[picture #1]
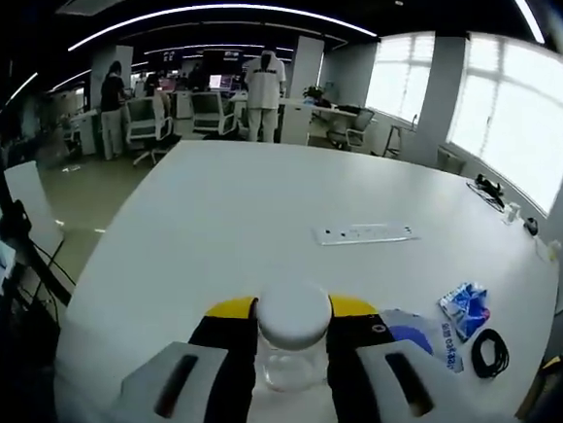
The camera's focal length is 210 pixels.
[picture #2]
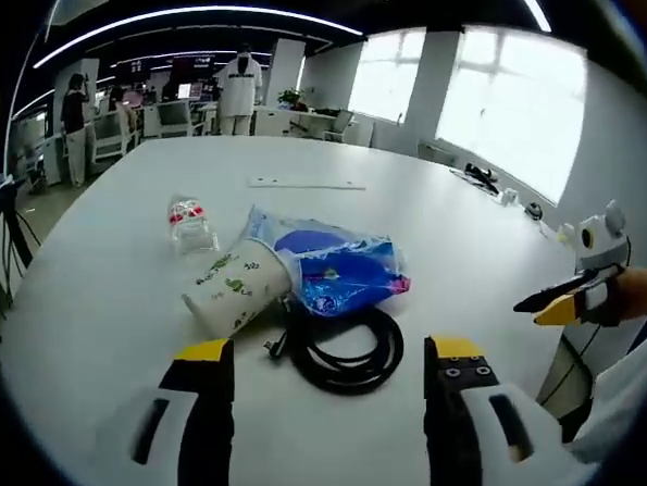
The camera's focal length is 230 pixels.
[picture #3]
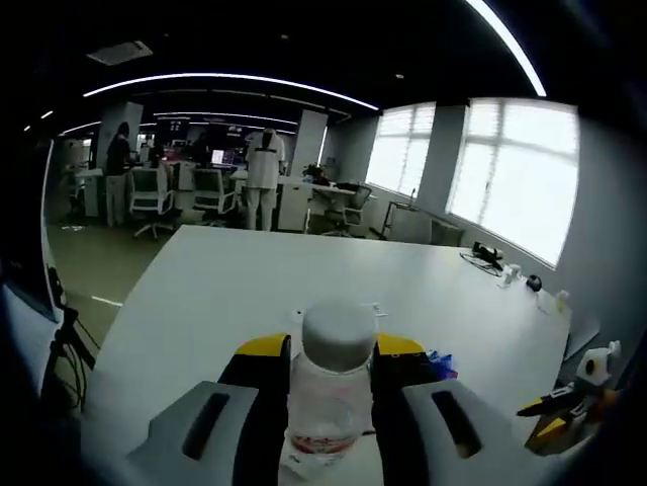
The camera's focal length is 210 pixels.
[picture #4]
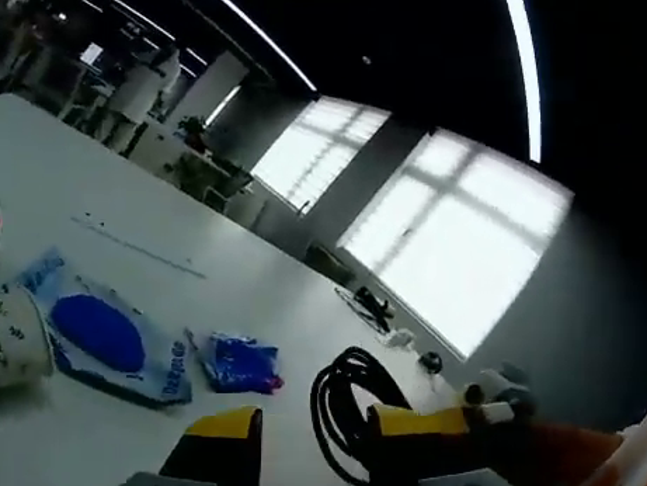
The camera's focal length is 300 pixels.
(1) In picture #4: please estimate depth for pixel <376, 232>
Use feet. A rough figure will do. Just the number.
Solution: 10
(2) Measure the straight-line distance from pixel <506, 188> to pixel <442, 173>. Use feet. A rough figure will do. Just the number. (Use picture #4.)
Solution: 2
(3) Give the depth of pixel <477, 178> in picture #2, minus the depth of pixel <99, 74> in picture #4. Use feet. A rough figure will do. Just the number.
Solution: -2
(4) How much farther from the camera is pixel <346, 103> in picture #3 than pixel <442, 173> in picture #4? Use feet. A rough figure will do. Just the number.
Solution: 5
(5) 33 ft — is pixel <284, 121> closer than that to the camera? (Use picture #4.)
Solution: yes
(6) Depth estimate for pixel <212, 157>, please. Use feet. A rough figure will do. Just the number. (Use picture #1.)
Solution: 2
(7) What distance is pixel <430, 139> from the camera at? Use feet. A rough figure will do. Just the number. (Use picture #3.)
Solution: 10
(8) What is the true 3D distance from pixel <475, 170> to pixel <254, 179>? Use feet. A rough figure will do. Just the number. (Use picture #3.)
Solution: 10
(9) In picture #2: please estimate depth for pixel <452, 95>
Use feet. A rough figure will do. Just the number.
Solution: 7
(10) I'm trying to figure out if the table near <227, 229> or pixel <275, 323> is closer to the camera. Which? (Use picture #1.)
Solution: pixel <275, 323>
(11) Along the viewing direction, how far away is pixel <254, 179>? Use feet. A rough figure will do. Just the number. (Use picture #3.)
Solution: 8
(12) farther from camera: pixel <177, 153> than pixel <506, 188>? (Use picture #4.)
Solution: yes
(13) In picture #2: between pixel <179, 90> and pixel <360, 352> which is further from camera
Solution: pixel <179, 90>
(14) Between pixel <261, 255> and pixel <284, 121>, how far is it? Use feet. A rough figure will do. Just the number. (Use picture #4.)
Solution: 15
